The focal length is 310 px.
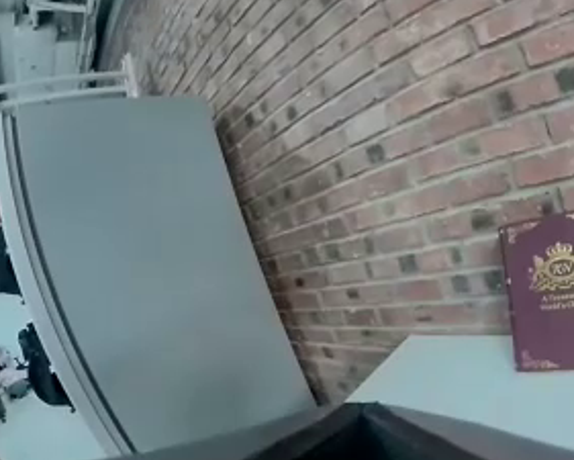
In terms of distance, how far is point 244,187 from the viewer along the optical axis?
3.139ft

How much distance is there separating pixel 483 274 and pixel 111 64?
2.276 m

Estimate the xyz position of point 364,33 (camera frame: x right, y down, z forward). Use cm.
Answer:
(13.3, -38.2, 53.2)

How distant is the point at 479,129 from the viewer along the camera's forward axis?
0.423 metres

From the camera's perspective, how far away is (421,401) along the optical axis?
1.297 feet

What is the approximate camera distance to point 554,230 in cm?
32.5

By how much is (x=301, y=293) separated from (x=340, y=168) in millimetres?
394

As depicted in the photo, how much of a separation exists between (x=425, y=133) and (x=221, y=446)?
0.544 meters

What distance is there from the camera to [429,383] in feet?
1.416

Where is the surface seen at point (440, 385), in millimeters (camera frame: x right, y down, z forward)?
(235, 250, 412)

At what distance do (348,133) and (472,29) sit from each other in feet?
1.012

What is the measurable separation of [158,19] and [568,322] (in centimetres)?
163.3

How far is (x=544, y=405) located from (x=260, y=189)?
32.14 inches

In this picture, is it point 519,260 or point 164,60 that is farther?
point 164,60

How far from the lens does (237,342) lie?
78.7cm

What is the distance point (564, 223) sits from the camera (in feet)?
1.035

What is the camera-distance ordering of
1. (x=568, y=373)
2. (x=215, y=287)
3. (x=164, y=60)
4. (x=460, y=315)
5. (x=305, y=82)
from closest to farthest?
(x=568, y=373), (x=460, y=315), (x=305, y=82), (x=215, y=287), (x=164, y=60)

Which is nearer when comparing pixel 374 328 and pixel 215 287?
pixel 374 328

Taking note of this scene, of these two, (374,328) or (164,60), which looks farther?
(164,60)

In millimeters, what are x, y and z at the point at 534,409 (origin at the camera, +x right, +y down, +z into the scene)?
(299, 228, 268)

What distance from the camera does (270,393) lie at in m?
0.804

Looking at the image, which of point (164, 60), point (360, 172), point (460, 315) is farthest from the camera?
point (164, 60)

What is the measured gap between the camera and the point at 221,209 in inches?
33.24
